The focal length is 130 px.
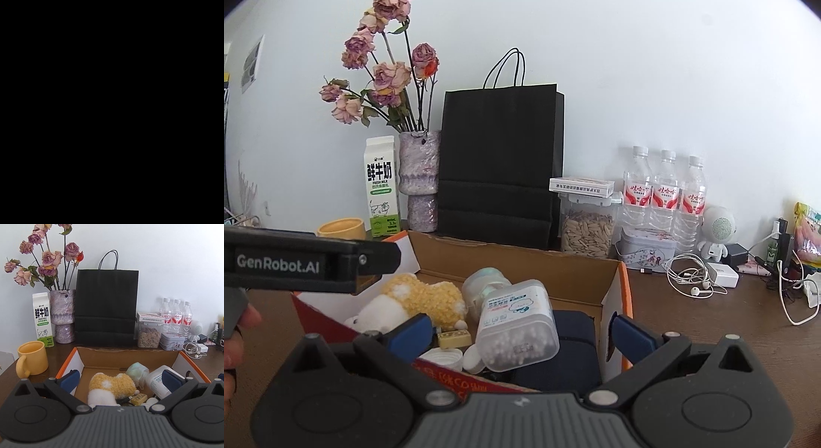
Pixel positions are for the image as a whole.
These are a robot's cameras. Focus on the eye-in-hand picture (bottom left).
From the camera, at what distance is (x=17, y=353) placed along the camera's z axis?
2.324ft

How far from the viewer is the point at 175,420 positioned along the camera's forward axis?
4.4 centimetres

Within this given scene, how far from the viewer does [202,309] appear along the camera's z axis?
0.596 m

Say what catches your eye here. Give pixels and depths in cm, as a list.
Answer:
- tin [173, 341]: 51.8 cm
- milk carton [42, 320]: 47.1 cm
- open cardboard box [130, 355]: 36.9 cm
- yellow mug [32, 358]: 31.0 cm
- black paper bag [107, 307]: 50.5 cm
- seed jar [148, 334]: 52.6 cm

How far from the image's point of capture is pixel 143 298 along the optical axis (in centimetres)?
59.6

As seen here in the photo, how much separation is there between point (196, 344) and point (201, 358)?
10.4 centimetres

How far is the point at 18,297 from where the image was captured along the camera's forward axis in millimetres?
593

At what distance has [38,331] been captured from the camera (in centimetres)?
47.1

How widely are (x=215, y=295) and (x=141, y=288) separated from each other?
478 mm

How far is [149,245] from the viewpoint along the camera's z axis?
504 millimetres

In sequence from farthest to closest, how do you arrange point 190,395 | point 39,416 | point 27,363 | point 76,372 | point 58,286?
point 58,286
point 27,363
point 76,372
point 190,395
point 39,416

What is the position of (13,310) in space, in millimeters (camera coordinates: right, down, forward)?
(-621, -160, 618)

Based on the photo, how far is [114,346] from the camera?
0.550m

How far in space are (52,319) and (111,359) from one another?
1.051 ft

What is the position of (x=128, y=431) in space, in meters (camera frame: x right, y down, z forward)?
(0.006, 0.039, 0.042)

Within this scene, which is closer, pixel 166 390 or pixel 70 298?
pixel 166 390

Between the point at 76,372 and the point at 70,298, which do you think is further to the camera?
the point at 70,298

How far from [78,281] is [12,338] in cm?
62.4
